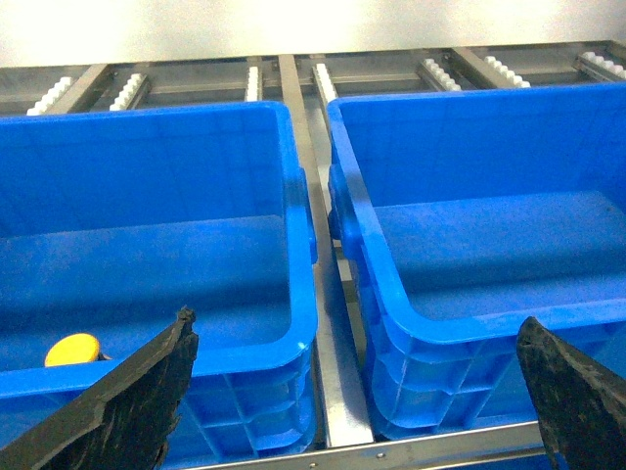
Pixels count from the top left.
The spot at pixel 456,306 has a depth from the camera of 438 mm.
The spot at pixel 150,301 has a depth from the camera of 443 mm.
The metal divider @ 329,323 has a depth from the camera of 397 mm.
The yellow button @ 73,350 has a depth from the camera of 304 mm.
